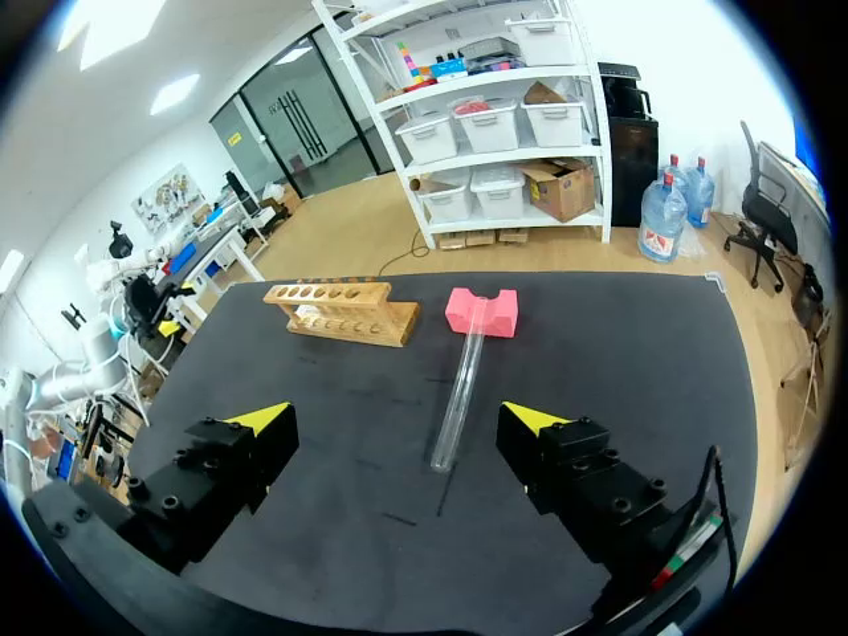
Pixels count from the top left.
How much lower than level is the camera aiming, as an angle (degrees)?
45
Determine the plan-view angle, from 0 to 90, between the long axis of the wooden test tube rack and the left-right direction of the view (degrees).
16
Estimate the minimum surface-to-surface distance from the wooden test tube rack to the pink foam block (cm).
5.3
